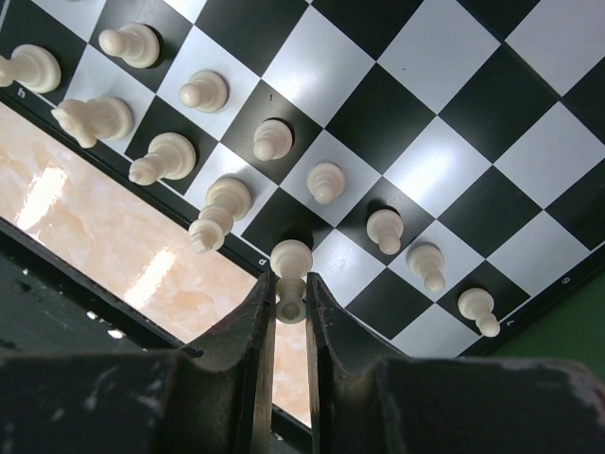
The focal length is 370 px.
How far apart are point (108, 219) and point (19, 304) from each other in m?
0.091

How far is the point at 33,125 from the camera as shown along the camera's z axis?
0.589ft

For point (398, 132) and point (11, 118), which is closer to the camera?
point (398, 132)

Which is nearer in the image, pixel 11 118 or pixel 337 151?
pixel 337 151

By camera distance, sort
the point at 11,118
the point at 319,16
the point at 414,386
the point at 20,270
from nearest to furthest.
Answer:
1. the point at 414,386
2. the point at 319,16
3. the point at 11,118
4. the point at 20,270

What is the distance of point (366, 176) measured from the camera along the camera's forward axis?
158mm

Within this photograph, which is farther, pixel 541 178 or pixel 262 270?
pixel 262 270

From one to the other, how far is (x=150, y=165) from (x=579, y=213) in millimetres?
176

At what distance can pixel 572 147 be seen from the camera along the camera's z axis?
0.145 m

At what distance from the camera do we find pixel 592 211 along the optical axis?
155 mm

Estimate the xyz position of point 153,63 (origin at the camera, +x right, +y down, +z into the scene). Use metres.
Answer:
(-0.060, -0.067, 0.147)

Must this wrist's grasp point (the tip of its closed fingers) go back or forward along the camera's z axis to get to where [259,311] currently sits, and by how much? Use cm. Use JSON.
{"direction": "back", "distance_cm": 4.9}

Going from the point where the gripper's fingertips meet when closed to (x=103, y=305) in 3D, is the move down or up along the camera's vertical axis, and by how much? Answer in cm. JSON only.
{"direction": "down", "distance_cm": 2.6}

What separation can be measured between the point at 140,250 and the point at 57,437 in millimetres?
189

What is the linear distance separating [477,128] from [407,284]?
0.076 metres

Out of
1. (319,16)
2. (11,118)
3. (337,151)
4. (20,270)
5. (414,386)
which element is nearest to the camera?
(414,386)

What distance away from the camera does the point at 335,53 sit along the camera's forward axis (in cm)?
13.9

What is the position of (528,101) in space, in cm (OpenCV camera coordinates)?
(8.7, -4.9, 14.0)

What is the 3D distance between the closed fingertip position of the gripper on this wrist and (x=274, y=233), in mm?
32

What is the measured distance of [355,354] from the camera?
0.238 feet

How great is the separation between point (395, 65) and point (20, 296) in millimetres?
247

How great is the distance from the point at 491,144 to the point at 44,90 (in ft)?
0.601

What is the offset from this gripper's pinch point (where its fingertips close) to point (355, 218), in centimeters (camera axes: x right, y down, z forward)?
(2.8, -2.5, 1.7)

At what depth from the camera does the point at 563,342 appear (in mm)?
166

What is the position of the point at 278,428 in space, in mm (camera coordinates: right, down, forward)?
(-17, 139, 258)

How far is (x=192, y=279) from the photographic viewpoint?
20.9 cm

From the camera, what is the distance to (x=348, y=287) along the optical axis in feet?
0.596
